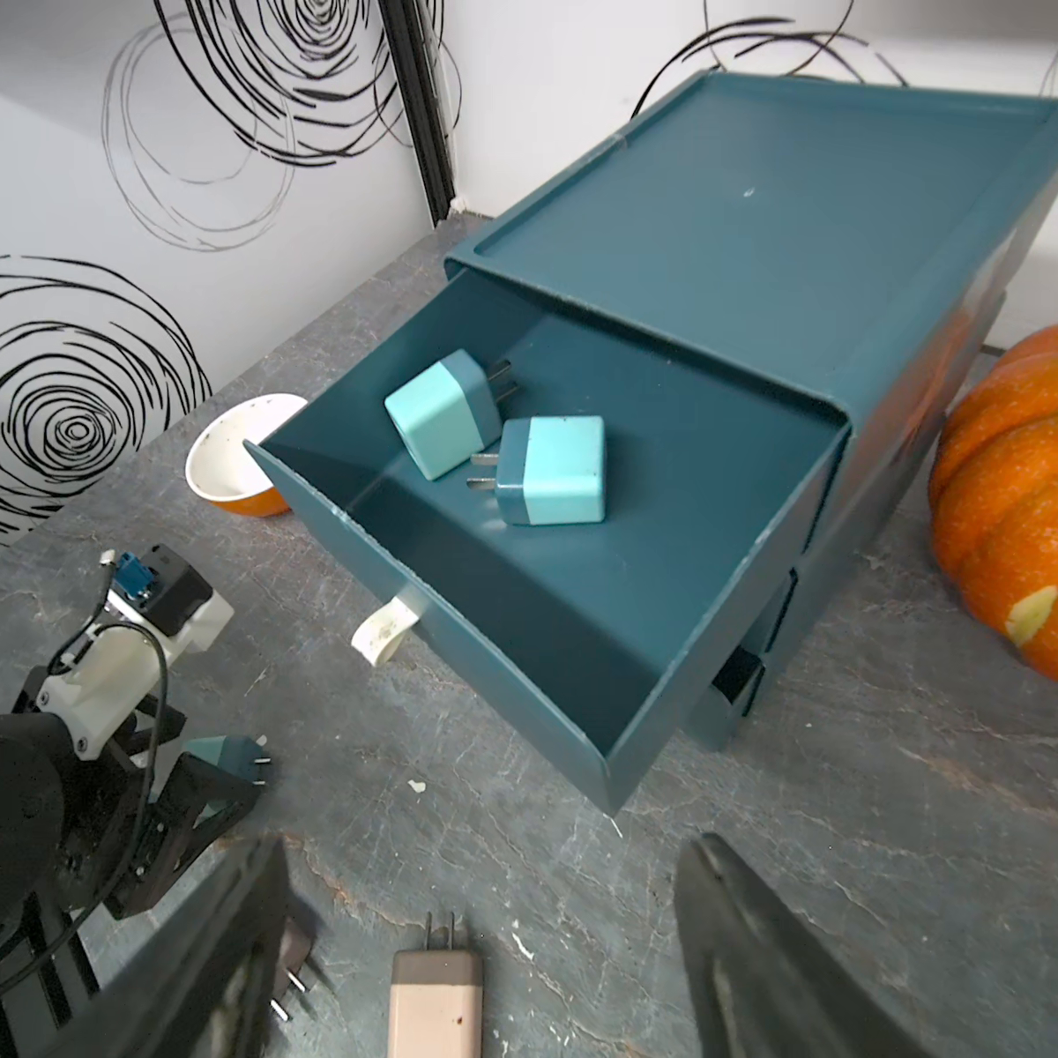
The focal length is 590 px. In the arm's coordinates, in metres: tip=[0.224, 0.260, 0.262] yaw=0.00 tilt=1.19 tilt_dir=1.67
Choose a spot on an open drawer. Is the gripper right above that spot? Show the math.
Open drawer: pixel (566, 659)
Spot straight below the gripper: (598, 1006)
Gap right in the image ≈ 0.009 m, after correcting for the viewing angle (in raw pixels, the point is left of the landing spot)
Gap up in the image ≈ 0.087 m
Image right, in the arm's axes = (cos(yaw), sin(yaw)) = (cos(0.00), sin(0.00)) = (1.000, 0.000)
Image up, in the arm's axes = (-sin(yaw), cos(yaw)) = (0.000, 1.000)
Move = gap right × image right + gap up × image up = 0.009 × (1.000, 0.000) + 0.087 × (0.000, 1.000) = (0.009, 0.087) m
Target = tip + move = (0.224, 0.260) + (0.009, 0.087) = (0.233, 0.347) m
Length of the move = √(0.009² + 0.087²) = 0.087 m
Lined up (within 0.02 m)? 0.087 ≥ 0.02, so no
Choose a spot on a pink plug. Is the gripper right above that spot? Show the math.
Pink plug: pixel (435, 1004)
Spot straight below the gripper: (598, 1006)
Gap right in the image ≈ -0.073 m
Gap up in the image ≈ -0.002 m
Image right, in the arm's axes = (cos(yaw), sin(yaw)) = (cos(0.00), sin(0.00)) = (1.000, 0.000)
Image up, in the arm's axes = (-sin(yaw), cos(yaw)) = (0.000, 1.000)
Move = gap right × image right + gap up × image up = -0.073 × (1.000, 0.000) + (-0.002) × (0.000, 1.000) = (-0.073, -0.002) m
Target = tip + move = (0.224, 0.260) + (-0.073, -0.002) = (0.151, 0.258) m
Length of the move = √((-0.073)² + (-0.002)²) = 0.073 m
Lined up (within 0.02 m)? 0.073 ≥ 0.02, so no
